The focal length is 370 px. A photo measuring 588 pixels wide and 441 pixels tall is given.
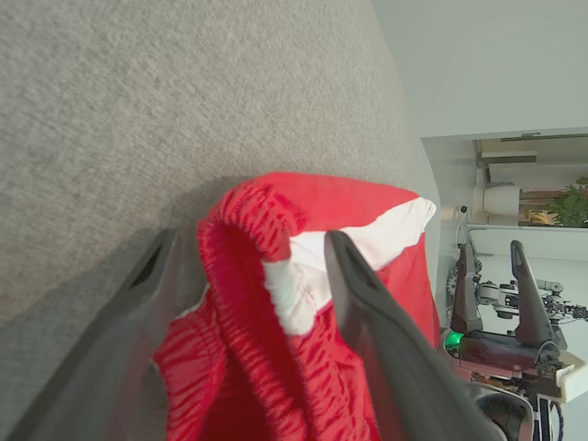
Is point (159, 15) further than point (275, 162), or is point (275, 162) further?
point (275, 162)

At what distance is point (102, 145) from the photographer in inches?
3.27

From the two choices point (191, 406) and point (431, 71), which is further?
point (431, 71)

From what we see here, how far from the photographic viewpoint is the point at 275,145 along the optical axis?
149 mm

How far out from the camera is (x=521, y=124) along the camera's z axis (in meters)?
0.81

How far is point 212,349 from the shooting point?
0.09m

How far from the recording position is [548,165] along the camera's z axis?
3794 millimetres

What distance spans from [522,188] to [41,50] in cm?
463.0

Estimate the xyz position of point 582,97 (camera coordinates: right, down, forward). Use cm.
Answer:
(51.9, -22.3, 71.4)

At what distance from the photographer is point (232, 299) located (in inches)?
3.72

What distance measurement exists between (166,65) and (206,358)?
81 millimetres

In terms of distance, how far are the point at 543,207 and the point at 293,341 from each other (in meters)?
4.57

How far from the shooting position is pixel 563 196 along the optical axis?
3872mm

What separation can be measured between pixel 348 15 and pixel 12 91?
0.680 feet

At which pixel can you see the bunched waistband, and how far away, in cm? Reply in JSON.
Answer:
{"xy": [278, 322], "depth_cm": 9.3}

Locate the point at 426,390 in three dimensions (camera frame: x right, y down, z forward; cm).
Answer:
(2.2, 2.9, 6.5)

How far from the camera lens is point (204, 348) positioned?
93 mm

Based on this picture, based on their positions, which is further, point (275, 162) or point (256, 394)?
point (275, 162)
